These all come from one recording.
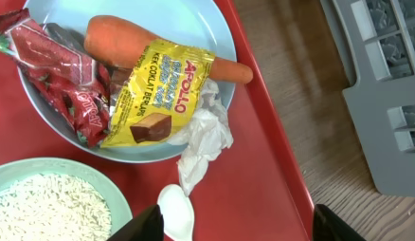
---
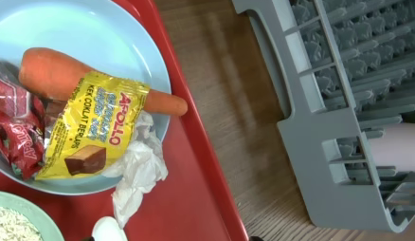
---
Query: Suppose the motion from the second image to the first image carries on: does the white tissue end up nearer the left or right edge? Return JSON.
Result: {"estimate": "right"}
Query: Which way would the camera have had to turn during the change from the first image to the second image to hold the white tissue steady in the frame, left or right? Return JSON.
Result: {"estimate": "left"}
